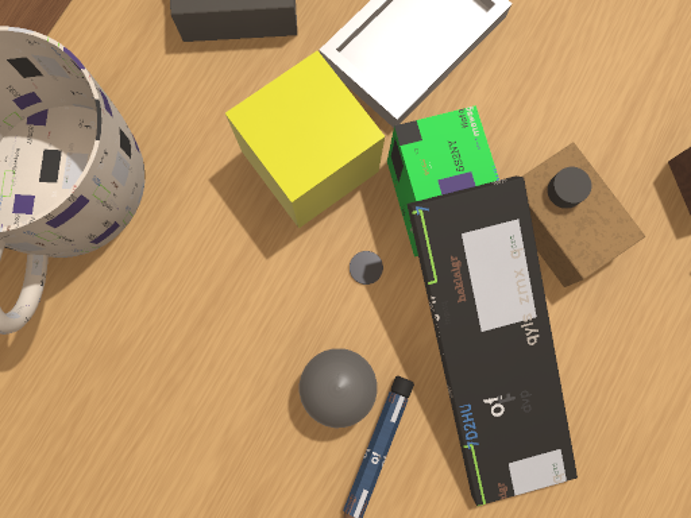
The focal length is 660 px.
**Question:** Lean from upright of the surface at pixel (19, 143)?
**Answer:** 90°.

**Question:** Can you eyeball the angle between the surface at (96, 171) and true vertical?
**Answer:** 1°.

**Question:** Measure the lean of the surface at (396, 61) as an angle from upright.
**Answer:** 90°.

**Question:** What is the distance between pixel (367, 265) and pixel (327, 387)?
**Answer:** 79 millimetres.

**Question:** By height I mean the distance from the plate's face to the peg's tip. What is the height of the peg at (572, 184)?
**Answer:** 11 millimetres.

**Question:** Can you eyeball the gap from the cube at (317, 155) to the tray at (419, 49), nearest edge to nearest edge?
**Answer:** 16 millimetres.

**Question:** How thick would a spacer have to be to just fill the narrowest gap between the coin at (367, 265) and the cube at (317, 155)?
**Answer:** 31 millimetres.

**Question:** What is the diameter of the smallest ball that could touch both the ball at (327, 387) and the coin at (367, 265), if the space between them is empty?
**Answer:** 40 millimetres.

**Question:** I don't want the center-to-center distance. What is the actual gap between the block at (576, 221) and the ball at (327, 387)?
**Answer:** 114 millimetres.

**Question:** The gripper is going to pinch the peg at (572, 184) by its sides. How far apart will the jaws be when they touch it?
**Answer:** 19 millimetres.

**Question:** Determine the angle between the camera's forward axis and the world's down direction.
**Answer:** 10°.

